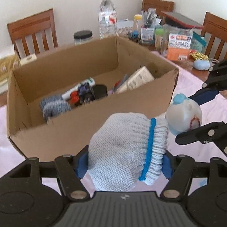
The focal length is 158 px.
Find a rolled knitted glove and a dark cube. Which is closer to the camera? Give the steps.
Rolled knitted glove: at (126, 152), depth ~ 11.6 cm
Dark cube: at (85, 93), depth ~ 32.3 cm
Compare the depths: 11.6 < 32.3
Answer: rolled knitted glove
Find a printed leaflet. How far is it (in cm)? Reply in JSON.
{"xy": [137, 80], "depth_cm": 27.0}
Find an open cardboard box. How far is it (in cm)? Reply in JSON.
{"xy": [88, 125], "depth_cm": 21.9}
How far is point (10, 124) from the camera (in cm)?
17.2
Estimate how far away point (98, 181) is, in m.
0.114
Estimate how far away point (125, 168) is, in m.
0.111
